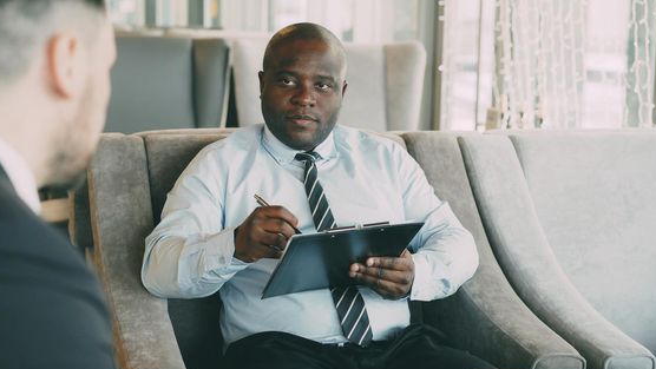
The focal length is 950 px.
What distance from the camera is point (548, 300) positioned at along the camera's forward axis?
208 centimetres

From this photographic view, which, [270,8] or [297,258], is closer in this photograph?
[297,258]

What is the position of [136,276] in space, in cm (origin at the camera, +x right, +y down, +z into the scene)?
(-39, 19, 193)

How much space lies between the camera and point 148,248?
1907 millimetres

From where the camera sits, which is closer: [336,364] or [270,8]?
[336,364]

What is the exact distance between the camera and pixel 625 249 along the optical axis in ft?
7.91

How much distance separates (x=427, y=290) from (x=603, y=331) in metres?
0.36

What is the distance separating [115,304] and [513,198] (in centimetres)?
99

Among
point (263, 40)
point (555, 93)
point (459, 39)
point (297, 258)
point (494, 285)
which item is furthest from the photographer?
point (459, 39)

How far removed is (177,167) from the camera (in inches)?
83.6

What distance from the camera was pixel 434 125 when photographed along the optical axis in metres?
5.96

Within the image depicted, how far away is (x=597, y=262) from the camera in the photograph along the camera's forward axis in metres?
2.39

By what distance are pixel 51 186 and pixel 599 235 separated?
1889mm

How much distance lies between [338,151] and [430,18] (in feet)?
13.5

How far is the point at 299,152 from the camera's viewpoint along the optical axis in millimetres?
2113

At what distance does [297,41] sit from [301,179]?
306 mm

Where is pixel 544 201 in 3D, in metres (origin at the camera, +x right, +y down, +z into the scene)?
(0.55, 0.04, 2.40)

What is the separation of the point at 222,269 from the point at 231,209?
218 mm

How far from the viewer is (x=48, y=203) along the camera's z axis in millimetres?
2519

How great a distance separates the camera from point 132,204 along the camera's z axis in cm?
202

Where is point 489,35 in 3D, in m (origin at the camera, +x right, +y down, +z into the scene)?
(0.87, -0.81, 5.16)

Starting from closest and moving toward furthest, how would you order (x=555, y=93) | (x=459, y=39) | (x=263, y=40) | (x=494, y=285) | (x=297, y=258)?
(x=297, y=258) → (x=494, y=285) → (x=263, y=40) → (x=555, y=93) → (x=459, y=39)

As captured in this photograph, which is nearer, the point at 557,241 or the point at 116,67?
the point at 557,241
